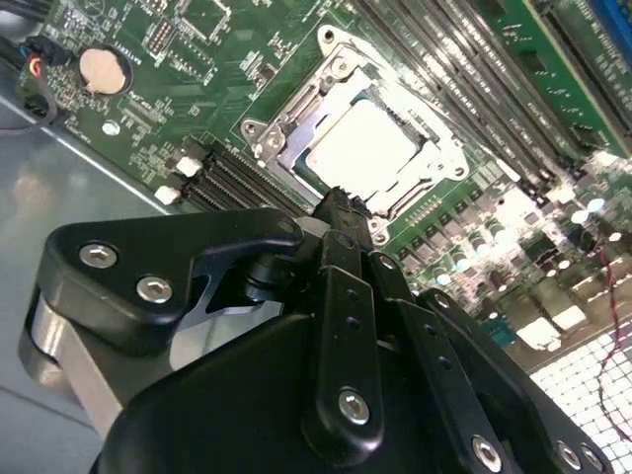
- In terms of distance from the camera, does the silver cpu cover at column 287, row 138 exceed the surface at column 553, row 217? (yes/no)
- No.
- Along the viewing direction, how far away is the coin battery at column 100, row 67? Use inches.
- 6.8 inches.
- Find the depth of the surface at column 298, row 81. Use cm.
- 18.1 centimeters.
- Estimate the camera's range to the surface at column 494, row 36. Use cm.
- 16.6 centimeters.
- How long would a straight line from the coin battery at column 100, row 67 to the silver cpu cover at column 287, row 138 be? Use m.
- 0.089 meters.
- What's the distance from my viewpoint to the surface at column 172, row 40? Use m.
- 0.173 meters.
